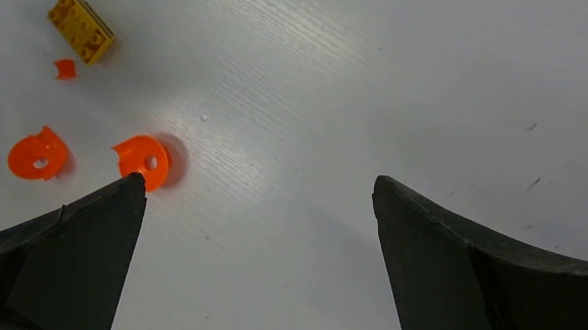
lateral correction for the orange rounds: Left
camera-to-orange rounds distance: 34 centimeters
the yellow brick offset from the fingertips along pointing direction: 20 centimeters
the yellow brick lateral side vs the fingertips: Left
